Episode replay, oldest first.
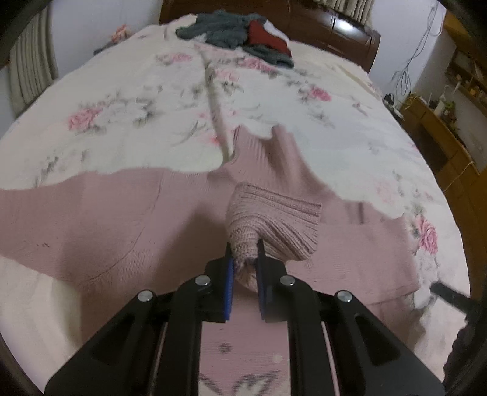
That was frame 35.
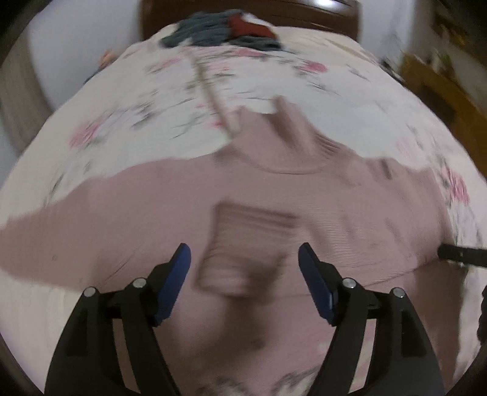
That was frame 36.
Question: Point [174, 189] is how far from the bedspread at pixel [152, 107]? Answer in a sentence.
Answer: I'd say 257 millimeters.

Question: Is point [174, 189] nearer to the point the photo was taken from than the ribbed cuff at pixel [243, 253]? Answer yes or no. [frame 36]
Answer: no

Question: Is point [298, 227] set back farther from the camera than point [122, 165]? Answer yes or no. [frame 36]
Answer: no

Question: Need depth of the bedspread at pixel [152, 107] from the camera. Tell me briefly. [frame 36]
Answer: Maybe 331 millimeters.

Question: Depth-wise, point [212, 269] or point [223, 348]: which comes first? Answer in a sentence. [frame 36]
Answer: The nearer one is point [223, 348].

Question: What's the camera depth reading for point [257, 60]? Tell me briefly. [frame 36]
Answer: Close to 484 millimeters.

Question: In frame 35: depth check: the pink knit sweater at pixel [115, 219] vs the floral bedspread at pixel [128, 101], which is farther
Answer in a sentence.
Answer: The floral bedspread is more distant.

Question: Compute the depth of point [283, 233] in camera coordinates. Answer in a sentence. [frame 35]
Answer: I'd say 142 millimeters.

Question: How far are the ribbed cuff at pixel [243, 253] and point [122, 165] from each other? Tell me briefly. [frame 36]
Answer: Straight line: 221 millimeters.

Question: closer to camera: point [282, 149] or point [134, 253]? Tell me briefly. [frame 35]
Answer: Should be point [134, 253].

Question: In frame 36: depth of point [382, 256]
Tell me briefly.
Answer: 158 millimeters from the camera.

